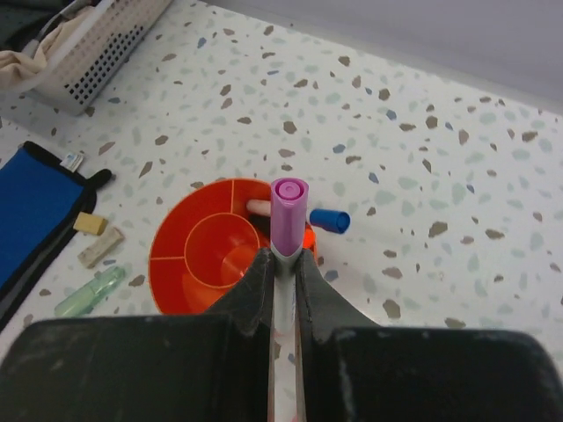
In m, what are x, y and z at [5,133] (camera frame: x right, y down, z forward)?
(-0.414, -0.122, 0.501)

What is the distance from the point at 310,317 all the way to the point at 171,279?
272mm

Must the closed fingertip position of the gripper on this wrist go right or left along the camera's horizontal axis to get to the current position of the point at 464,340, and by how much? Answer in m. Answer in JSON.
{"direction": "right", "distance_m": 0.018}

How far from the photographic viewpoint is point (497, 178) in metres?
0.391

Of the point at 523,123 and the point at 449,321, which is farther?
the point at 523,123

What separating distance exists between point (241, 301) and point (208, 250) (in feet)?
0.730

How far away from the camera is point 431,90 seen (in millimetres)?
441

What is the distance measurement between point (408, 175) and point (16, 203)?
49.5 cm

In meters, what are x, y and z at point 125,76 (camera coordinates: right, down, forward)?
(-0.243, -0.209, 0.511)

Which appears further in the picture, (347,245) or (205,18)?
(205,18)

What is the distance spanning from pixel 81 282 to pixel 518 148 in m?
0.539

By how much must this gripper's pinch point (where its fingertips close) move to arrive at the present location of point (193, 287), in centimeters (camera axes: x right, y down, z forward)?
(-9.2, 5.2, 19.1)

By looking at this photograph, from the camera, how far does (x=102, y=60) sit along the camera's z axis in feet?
1.539

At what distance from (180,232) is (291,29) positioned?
35.8 cm

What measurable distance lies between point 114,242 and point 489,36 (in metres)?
0.512

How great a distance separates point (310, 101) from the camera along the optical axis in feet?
1.500

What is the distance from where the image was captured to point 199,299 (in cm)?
34.0

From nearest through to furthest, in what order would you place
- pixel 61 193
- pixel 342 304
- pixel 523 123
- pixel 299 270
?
pixel 342 304
pixel 299 270
pixel 523 123
pixel 61 193

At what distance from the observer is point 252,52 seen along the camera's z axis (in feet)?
1.635

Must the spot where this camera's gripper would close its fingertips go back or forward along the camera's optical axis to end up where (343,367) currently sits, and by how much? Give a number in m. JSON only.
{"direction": "back", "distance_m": 0.115}

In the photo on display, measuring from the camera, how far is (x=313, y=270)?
118 millimetres

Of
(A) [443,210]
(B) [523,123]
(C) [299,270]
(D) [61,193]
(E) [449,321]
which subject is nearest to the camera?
(C) [299,270]

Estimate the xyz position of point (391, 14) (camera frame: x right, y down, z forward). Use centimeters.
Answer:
(13.4, -26.5, 44.9)

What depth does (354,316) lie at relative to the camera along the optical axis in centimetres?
8.2

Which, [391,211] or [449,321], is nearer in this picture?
[449,321]

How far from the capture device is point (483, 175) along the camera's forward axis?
0.394m

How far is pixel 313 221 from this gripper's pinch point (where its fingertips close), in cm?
11.9
